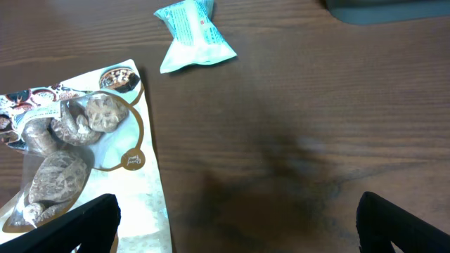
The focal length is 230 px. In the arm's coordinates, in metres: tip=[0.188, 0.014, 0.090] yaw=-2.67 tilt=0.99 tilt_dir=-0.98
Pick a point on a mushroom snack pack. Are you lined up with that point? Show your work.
Mushroom snack pack: pixel (75, 122)
Where the gripper would land if lowered straight down: (246, 231)
Gap right in the image ≈ -0.162 m
Gap up in the image ≈ 0.095 m
Image right, in the arm's axes = (cos(yaw), sin(yaw)) = (cos(-2.67), sin(-2.67)) = (-0.891, -0.454)
Image up, in the arm's axes = (-sin(yaw), cos(yaw)) = (0.454, -0.891)
Move = gap right × image right + gap up × image up = -0.162 × (-0.891, -0.454) + 0.095 × (0.454, -0.891) = (0.187, -0.011) m
New position = tip + move = (0.188, 0.014) + (0.187, -0.011) = (0.375, 0.003) m
Distance to move = √(0.187² + (-0.011)²) = 0.187 m
Lined up (within 0.02 m)? 0.187 ≥ 0.02, so no
